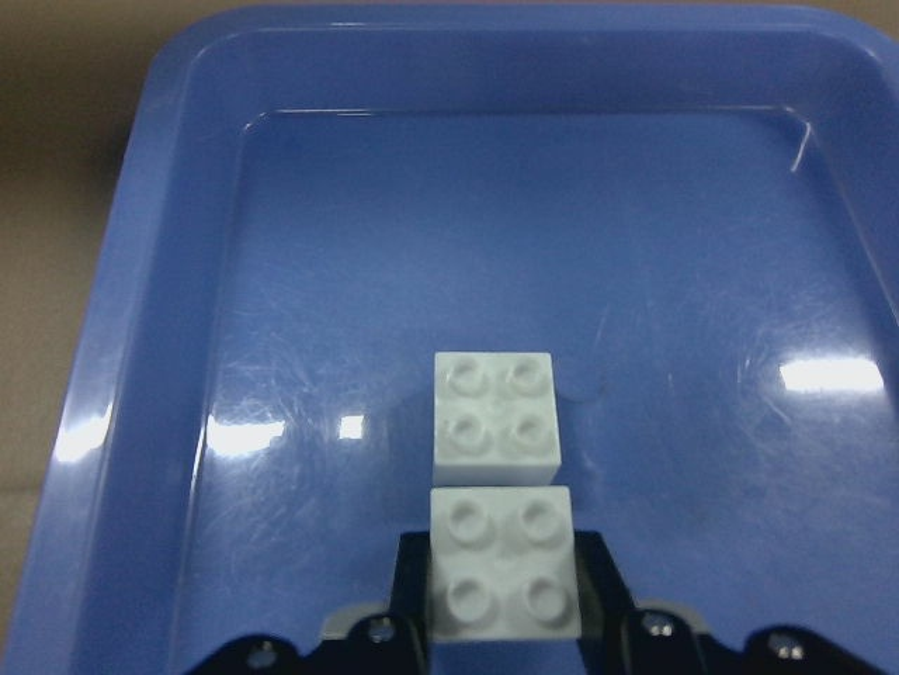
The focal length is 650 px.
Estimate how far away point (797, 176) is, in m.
0.239
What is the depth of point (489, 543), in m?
0.144
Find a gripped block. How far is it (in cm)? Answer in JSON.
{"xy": [504, 567], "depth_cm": 14.1}
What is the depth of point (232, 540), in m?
0.170
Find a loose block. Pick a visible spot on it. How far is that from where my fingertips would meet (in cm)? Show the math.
Where the fingertips would meet: at (501, 577), depth ≈ 16.0 cm
Loose block: at (495, 411), depth ≈ 16.9 cm
Forward = object depth − fingertip depth = 16.9 − 16.0 = 0.9 cm
Right of the fingertips ≈ -0.1 cm
Down from the fingertips ≈ -4.0 cm
Total distance = √(forward² + right² + down²) = √(0.9² + (-0.1)² + (-4.0)²) = 4.1 cm
